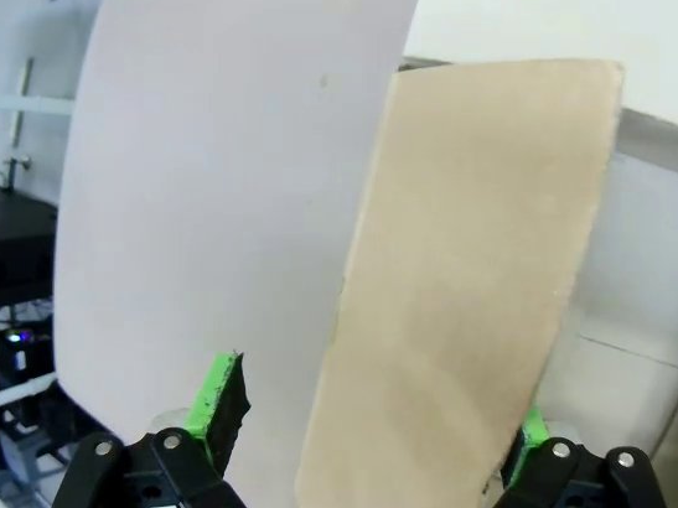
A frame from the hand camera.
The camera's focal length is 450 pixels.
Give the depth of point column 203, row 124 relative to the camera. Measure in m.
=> The camera is 0.36 meters from point column 203, row 124.
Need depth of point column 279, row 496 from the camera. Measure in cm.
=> About 38 centimeters from the camera.
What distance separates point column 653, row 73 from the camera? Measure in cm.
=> Roughly 15 centimeters from the viewpoint.
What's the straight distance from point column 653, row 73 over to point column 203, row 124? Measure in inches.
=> Around 13 inches.
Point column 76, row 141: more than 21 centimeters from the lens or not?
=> Yes.
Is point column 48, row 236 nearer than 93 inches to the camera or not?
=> Yes.
